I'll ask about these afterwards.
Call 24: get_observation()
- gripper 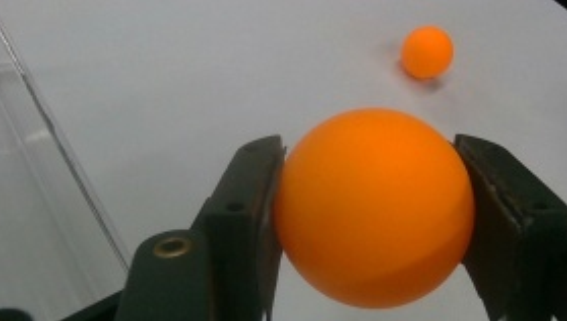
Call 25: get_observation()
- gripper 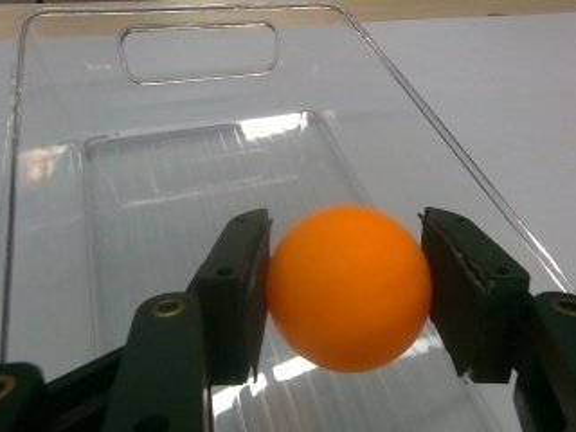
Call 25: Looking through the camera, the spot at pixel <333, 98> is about 297 millimetres away.
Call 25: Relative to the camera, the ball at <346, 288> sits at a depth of 79 millimetres.
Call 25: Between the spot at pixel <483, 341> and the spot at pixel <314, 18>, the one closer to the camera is the spot at pixel <483, 341>.
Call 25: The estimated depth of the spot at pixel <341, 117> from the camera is 284 millimetres.
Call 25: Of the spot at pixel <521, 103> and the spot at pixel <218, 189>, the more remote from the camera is the spot at pixel <521, 103>.
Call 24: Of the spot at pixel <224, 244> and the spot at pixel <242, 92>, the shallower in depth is the spot at pixel <224, 244>.
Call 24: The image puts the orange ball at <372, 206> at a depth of 67 millimetres.
